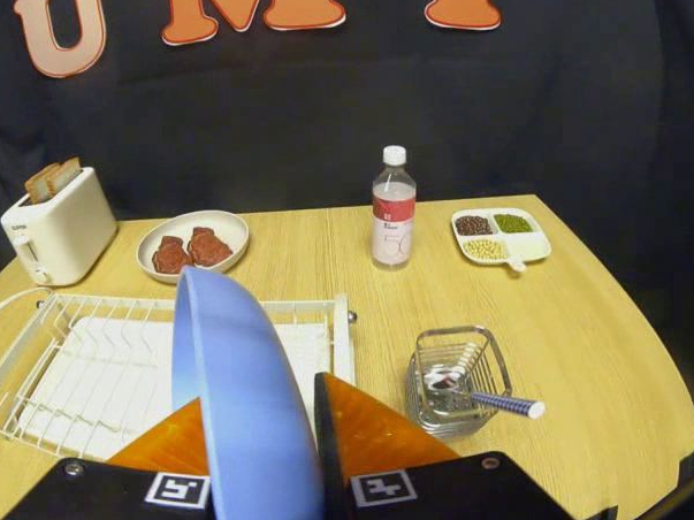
What's the distance between the spot at (336,99) and the white toaster at (59,227) in mm? Approx. 548 mm
What is the depth value of the white toaster at (59,227) in mm? Approx. 444 mm
Under 300 mm from the camera, the divided snack dish at (501,237)? Nope
Distance of the divided snack dish at (501,237) relative to the light wooden table at (337,277) in mm? Approx. 269 mm
From the camera's point of view, which is nearer: the spot at (464,403) or the light wooden table at (337,277)? The spot at (464,403)
How far does the camera sit from the spot at (509,420) in mm? Approx. 326 mm
Estimate, in the real 3D scene, the distance from the spot at (544,354) to the spot at (36,316). Answer in mm. Approx. 612 mm
What's the distance between the spot at (455,352) and the spot at (509,420) in mm? Approx. 109 mm
